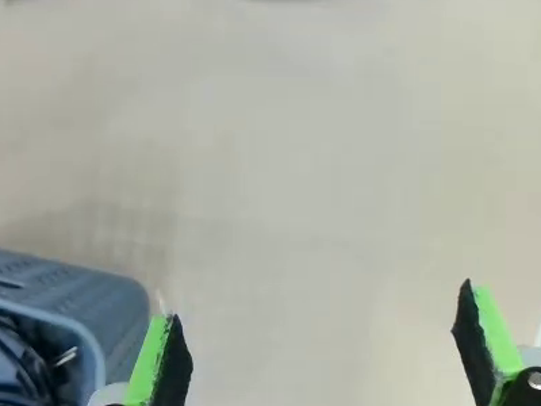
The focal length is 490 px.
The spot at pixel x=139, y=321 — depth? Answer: ~32.2 centimeters
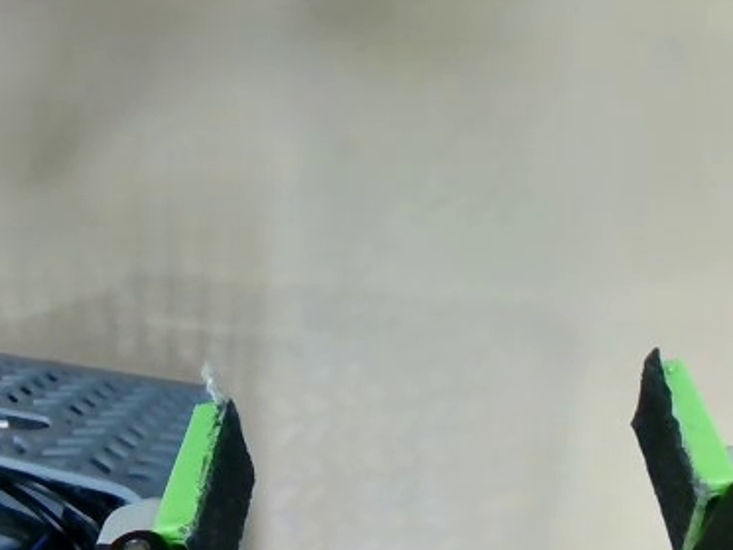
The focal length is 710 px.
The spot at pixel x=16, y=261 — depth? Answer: ~34.1 centimeters
